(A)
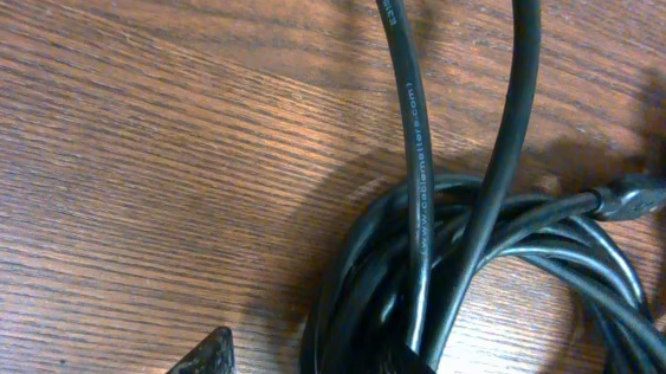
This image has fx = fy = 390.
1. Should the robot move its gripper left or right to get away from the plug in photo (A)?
Left.
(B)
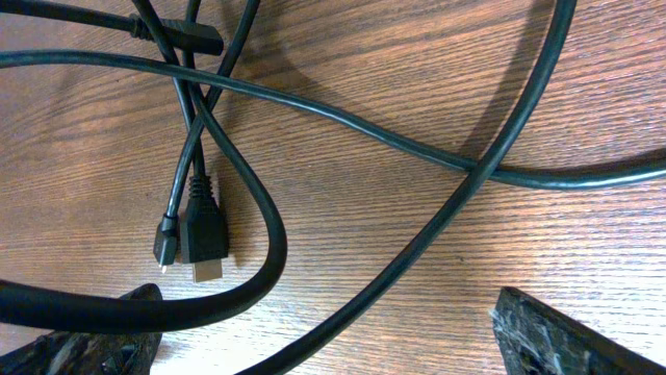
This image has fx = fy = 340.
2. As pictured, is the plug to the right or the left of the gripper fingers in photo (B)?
Left.
